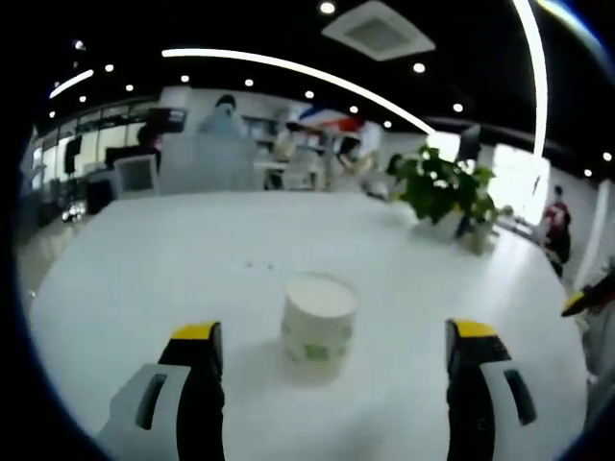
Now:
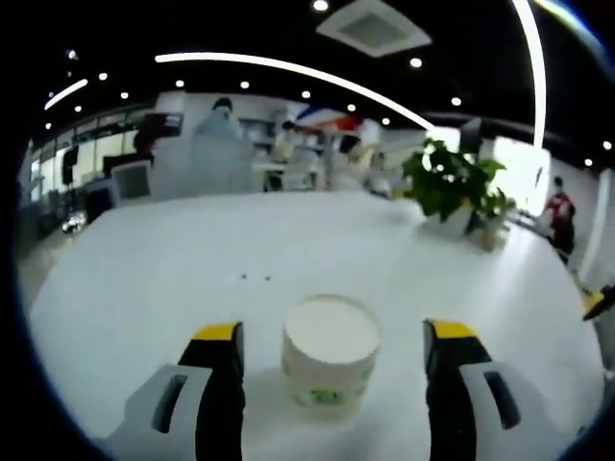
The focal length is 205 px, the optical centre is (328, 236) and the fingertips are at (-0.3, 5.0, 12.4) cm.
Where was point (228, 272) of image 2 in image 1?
[230, 264]
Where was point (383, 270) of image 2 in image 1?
[375, 266]
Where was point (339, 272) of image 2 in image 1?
[334, 266]
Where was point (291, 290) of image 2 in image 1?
[291, 279]
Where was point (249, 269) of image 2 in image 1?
[250, 260]
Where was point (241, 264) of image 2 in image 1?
[243, 257]
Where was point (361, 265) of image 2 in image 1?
[355, 261]
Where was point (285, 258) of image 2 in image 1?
[285, 253]
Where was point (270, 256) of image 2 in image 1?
[271, 251]
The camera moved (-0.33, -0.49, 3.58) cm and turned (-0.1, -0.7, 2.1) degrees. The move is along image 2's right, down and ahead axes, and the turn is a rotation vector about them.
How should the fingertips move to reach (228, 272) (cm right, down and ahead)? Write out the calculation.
Match in image 1: (230, 264)
Lens distortion: small
Corrected for the turn = (230, 264) rotated by (0.1, 0.7, -2.1) degrees = (234, 267)
Parallax in x = 234 - 228 = 6 px, too small to triangulate
Estimated depth ≈ 26.7 cm
Right of the camera ≈ -14.5 cm
Down from the camera ≈ 5.1 cm
Offset = (right, down, depth) - fingertips = (-14.5, 5.1, 26.7) - (-0.3, 5.0, 12.4) = (-14.2, 0.1, 14.3) cm
Between the fingers? no
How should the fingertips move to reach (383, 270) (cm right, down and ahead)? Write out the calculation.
Match in image 1: (375, 266)
Lens distortion: small
Corrected for the turn = (375, 266) rotated by (0.1, 0.7, -2.1) degrees = (379, 264)
Parallax in y = 264 - 270 = -6 px, too small to triangulate
Estimated depth ≈ 33.4 cm
Right of the camera ≈ 9.3 cm
Down from the camera ≈ 5.7 cm
Offset = (right, down, depth) - fingertips = (9.3, 5.7, 33.4) - (-0.3, 5.0, 12.4) = (9.6, 0.7, 21.0) cm
Between the fingers? no
